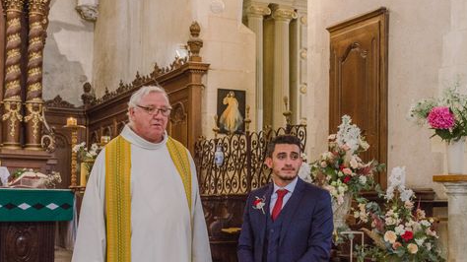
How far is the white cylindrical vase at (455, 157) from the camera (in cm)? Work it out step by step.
Edges: (455, 141), (455, 174)
Actual size ≈ 25.1 cm
Size in pixels = 174 - 141 = 33 px
Focal length ≈ 780 px
Distance = focal length * actual size / size in pixels = 780 * 25.1 / 33 = 593.3 cm
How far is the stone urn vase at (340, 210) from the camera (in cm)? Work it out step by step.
Edges: (345, 194), (345, 230)
Actual size ≈ 27.7 cm
Size in pixels = 230 - 194 = 36 px
Distance = focal length * actual size / size in pixels = 780 * 27.7 / 36 = 600.2 cm
